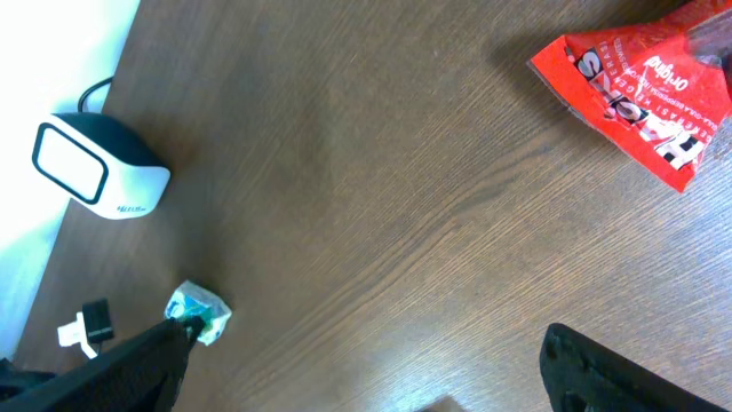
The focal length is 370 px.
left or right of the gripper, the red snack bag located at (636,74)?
right
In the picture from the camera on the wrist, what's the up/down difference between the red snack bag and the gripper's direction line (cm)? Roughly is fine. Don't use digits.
five centimetres up
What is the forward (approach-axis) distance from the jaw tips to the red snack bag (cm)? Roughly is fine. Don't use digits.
fifteen centimetres
